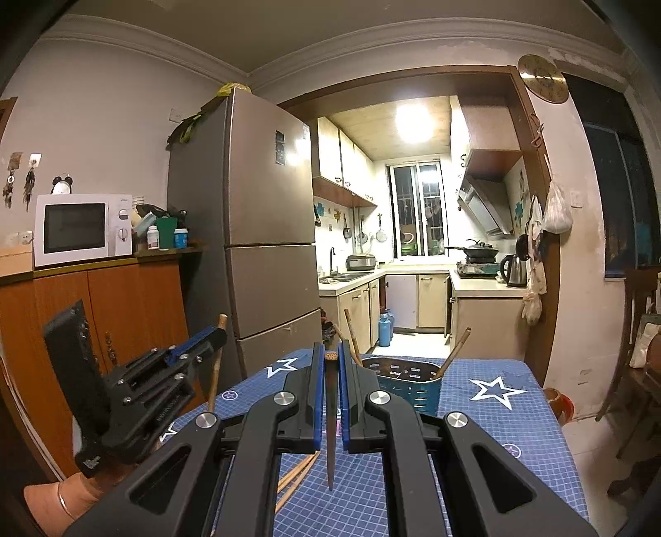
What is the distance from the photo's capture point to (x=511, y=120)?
1.083 metres

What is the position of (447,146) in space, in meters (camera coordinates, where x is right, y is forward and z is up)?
(1.500, 2.659, 1.723)

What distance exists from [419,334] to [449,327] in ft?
1.351

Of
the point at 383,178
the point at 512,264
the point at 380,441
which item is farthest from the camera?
the point at 383,178

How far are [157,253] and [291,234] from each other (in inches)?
24.16

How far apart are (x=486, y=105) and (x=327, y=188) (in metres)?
1.607

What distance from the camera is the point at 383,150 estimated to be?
298.8cm

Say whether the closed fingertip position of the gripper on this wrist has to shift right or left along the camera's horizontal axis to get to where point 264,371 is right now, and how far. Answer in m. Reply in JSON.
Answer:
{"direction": "left", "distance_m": 0.200}

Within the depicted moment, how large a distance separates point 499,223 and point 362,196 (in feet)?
5.124

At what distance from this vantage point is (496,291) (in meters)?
1.315

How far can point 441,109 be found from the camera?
180.1 centimetres

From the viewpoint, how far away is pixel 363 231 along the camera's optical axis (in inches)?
140.34

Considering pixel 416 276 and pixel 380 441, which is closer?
pixel 380 441

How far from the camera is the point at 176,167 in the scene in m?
1.097

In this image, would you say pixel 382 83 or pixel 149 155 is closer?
pixel 149 155

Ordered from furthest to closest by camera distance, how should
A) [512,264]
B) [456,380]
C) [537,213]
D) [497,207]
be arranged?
[497,207]
[512,264]
[537,213]
[456,380]

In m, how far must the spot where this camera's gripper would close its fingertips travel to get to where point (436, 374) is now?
0.308

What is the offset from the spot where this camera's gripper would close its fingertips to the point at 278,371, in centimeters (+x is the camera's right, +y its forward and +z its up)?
(-15.5, 60.3, -23.6)

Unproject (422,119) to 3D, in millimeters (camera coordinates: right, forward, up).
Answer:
(934, 2054, 1628)

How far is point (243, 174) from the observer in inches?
35.47

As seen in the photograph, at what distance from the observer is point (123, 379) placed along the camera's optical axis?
6.12 inches

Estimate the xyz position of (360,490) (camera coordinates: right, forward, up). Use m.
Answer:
(0.046, 0.278, -0.307)

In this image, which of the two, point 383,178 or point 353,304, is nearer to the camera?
point 353,304

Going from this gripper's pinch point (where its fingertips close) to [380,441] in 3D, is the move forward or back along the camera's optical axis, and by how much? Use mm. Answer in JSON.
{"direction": "back", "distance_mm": 68}

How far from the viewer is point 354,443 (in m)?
0.062

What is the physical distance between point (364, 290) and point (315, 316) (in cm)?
103.7

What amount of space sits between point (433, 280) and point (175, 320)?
2697 mm
